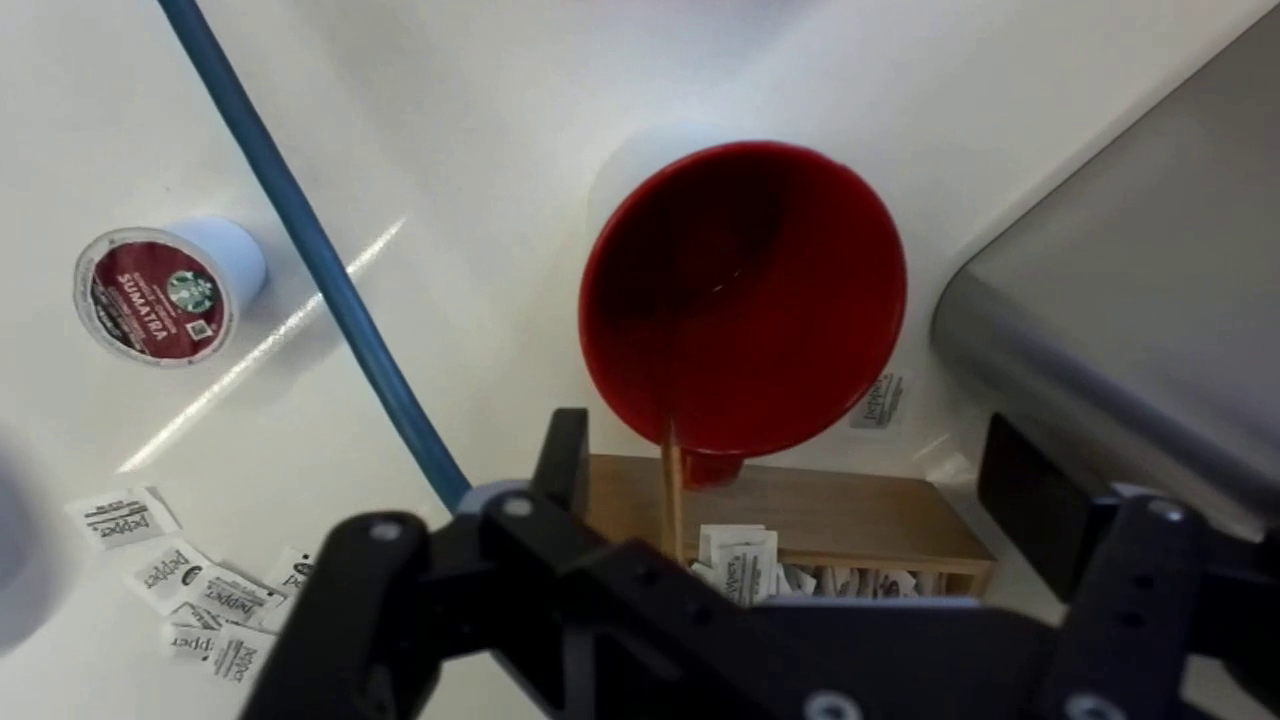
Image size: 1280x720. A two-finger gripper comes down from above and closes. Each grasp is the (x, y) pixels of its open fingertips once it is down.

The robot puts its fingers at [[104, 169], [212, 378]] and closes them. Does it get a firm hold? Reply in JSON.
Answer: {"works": true}

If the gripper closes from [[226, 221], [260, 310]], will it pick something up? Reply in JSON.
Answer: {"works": false, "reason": "too_narrow"}

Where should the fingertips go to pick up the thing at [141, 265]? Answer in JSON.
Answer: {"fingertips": [[115, 190], [267, 346]]}

